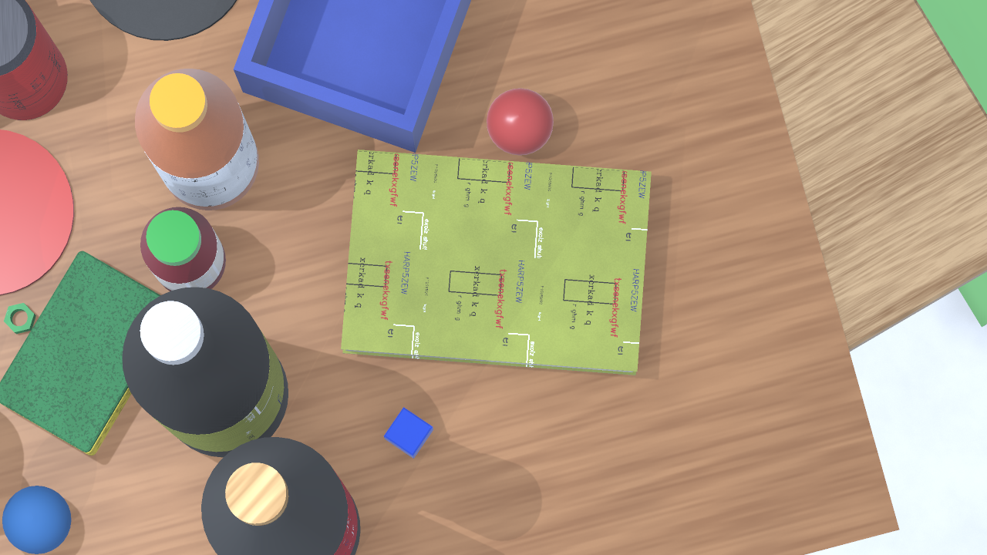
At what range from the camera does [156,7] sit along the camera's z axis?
183.5cm

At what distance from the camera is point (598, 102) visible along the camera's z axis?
1.830 metres

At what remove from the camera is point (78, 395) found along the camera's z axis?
5.827 feet

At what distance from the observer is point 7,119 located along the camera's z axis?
6.001 ft

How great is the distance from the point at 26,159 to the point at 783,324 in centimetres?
46.2

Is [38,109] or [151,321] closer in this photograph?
[151,321]

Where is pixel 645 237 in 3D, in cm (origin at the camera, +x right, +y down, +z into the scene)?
(9.0, -2.4, 179.8)

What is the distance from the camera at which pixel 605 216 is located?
1800mm

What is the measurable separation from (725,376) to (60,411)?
392 mm

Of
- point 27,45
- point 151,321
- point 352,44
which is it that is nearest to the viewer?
point 151,321

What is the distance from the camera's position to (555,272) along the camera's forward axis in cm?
179.5

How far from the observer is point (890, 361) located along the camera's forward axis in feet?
8.072

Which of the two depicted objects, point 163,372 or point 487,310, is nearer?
point 163,372

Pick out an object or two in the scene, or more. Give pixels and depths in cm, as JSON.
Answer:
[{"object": "bottle", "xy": [278, 502], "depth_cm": 149.6}]

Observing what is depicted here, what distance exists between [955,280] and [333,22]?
1.324 ft

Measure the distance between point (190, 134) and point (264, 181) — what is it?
164 mm

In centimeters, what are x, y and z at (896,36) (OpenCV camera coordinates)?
(24.3, -14.5, 183.6)

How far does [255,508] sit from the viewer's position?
58.87 inches
